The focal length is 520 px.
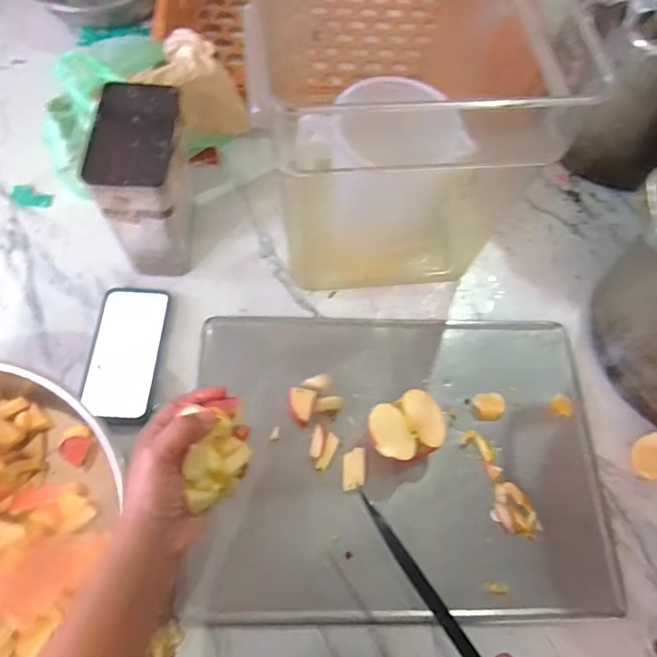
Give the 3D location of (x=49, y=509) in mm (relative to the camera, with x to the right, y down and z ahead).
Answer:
(-277, 179, 513)

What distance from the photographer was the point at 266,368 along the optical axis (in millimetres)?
610

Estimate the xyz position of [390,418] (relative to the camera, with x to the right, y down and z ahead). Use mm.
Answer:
(66, 95, 548)

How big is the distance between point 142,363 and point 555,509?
0.491 meters

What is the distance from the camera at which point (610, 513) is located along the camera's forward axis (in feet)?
1.852

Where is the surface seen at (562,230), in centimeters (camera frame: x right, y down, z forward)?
(32.9, -13.9, 72.8)

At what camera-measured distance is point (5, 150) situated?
750 millimetres

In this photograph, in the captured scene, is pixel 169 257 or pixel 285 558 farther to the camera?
pixel 169 257

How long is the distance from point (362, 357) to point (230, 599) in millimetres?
293

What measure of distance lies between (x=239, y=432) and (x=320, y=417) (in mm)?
160

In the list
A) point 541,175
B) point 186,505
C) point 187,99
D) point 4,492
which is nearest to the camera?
point 186,505

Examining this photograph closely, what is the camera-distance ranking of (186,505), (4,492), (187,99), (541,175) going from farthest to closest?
1. (541,175)
2. (187,99)
3. (4,492)
4. (186,505)

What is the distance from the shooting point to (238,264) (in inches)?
26.38

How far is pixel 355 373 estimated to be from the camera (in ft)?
2.020

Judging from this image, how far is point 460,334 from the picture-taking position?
662mm

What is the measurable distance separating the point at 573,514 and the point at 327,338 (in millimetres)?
333

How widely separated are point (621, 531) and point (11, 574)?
0.600 m

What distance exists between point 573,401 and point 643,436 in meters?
0.081

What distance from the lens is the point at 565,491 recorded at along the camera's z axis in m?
0.567

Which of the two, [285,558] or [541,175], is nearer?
[285,558]

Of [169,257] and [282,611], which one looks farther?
[169,257]

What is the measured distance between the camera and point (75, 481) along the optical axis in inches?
21.44

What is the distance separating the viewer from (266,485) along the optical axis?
561 mm
